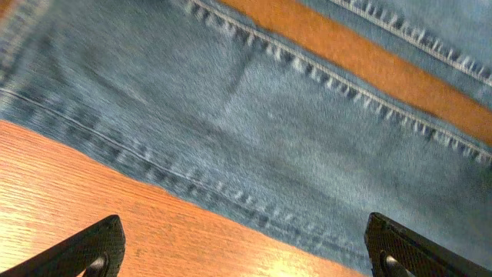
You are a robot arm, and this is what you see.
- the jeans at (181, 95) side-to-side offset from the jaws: 48 millimetres left
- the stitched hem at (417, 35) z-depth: 225 millimetres
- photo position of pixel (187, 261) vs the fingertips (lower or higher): lower
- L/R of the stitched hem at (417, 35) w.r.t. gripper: right
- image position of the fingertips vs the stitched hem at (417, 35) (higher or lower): lower
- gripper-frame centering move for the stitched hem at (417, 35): 156 millimetres right / 58 millimetres up
